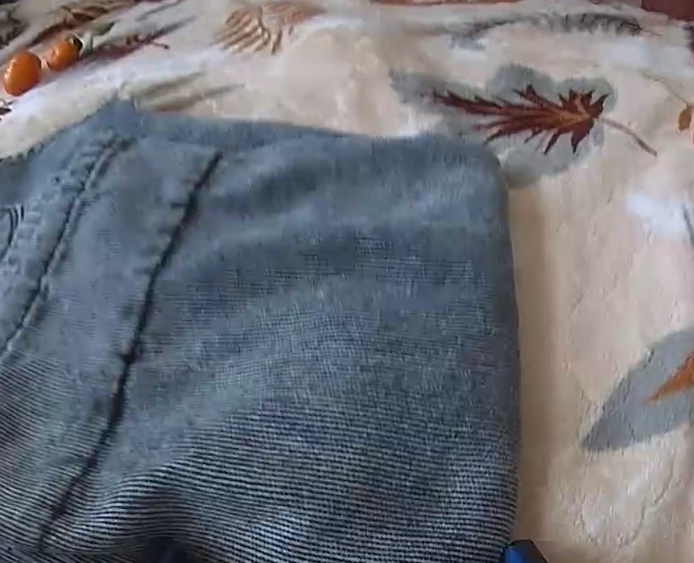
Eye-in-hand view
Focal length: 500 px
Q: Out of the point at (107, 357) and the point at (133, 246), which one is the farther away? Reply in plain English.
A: It's the point at (133, 246).
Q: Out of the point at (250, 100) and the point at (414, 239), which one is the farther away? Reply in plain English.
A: It's the point at (250, 100).
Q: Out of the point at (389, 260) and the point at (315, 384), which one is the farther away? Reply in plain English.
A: It's the point at (389, 260).
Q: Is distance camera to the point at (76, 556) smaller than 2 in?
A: no
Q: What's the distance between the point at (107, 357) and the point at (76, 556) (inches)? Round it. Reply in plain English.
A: Approximately 2 in.
